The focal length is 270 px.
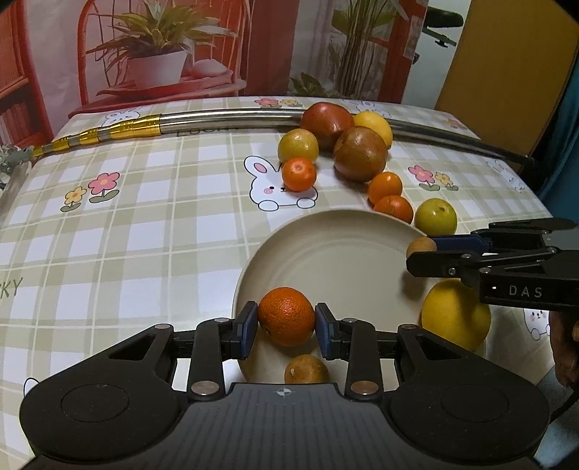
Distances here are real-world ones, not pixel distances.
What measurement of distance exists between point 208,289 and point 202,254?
0.104 ft

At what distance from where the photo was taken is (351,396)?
0.058 meters

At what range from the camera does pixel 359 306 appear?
7.46 inches

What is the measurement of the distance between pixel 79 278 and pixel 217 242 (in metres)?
0.126

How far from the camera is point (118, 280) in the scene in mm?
182

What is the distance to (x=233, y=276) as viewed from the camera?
0.199 meters

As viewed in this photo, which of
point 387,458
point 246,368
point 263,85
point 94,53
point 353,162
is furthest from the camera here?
point 263,85

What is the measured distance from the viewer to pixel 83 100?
1.420 feet

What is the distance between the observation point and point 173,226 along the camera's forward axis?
0.222 meters

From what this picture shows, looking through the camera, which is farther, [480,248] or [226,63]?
[226,63]

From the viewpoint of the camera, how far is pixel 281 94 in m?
0.615

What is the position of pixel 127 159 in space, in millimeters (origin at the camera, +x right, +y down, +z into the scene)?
(-189, -102, 275)

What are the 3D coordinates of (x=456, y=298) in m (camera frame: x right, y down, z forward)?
(0.113, 0.036, 0.150)

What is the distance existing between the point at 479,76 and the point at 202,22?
652 millimetres

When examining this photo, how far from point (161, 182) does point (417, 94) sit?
107.3 centimetres

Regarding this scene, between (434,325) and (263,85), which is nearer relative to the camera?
(434,325)

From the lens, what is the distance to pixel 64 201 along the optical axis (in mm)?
224

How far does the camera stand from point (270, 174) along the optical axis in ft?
0.914

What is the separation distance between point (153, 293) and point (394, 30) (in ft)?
2.595

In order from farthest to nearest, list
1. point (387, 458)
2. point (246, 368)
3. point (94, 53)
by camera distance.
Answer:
1. point (94, 53)
2. point (246, 368)
3. point (387, 458)

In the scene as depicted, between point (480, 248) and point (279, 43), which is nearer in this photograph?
point (480, 248)

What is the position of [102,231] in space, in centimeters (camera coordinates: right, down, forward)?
(-16.6, -1.1, 20.7)

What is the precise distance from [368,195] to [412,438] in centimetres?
24.5
